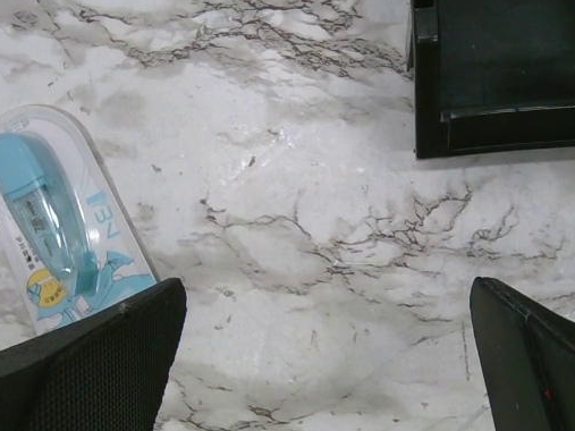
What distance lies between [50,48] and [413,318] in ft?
0.843

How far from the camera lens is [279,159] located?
275 mm

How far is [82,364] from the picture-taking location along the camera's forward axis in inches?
3.79

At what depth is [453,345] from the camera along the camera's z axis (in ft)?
0.840

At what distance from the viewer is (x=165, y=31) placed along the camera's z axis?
0.288m

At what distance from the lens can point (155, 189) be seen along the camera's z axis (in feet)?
0.952

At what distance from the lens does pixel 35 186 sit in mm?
285

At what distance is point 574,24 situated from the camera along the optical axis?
9.41 inches

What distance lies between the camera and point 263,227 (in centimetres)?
27.7

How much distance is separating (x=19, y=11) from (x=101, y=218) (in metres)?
0.129

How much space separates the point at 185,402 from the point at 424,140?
0.198 meters

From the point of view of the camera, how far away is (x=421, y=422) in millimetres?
260

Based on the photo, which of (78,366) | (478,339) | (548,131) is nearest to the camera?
(78,366)

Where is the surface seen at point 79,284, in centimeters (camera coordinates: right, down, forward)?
(-11.4, 3.8, 28.8)

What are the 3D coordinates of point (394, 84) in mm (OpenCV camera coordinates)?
(58, -71, 261)

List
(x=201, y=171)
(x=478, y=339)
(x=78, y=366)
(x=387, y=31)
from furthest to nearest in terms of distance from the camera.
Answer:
(x=201, y=171) > (x=387, y=31) > (x=478, y=339) > (x=78, y=366)

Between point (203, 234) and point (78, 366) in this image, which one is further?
point (203, 234)

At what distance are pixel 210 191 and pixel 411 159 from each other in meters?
0.113

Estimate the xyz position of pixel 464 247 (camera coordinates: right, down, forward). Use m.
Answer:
(0.095, 0.017, 0.254)

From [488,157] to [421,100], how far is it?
0.073 metres

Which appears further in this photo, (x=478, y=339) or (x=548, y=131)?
(x=548, y=131)

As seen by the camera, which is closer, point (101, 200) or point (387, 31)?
point (387, 31)

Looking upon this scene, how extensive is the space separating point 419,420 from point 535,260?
10.8 cm
